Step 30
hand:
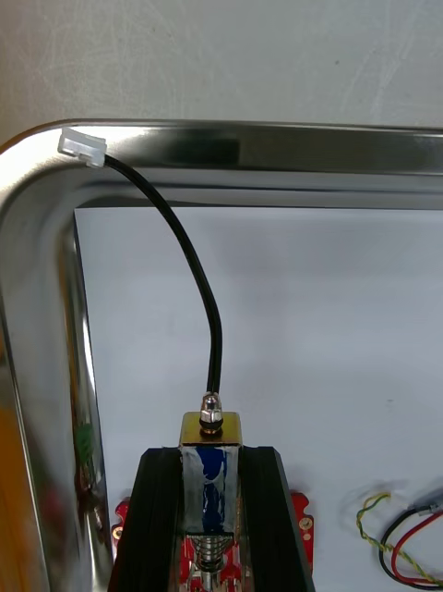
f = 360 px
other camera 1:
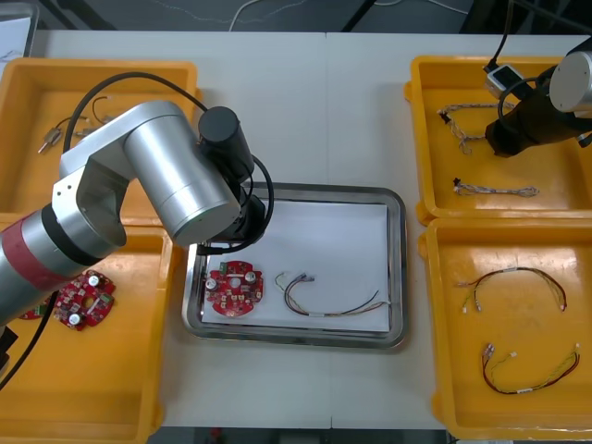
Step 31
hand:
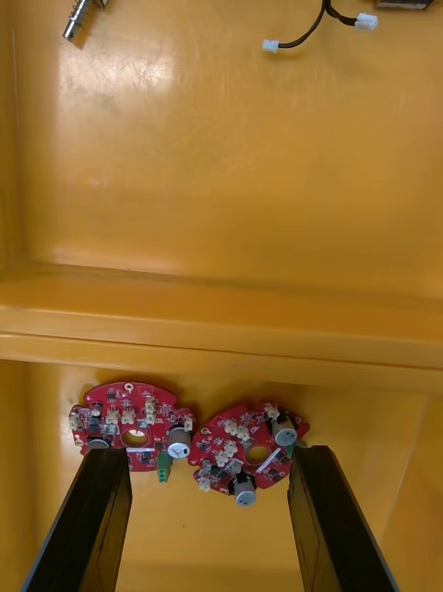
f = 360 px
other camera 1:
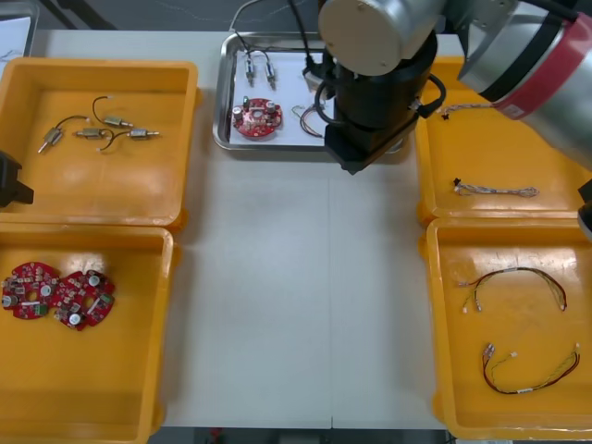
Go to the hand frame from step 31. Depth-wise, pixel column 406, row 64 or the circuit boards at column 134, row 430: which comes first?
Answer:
Going with pixel column 406, row 64.
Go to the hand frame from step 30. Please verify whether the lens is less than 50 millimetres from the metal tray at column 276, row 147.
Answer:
No
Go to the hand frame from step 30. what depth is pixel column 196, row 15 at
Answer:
I'd estimate 109 millimetres.
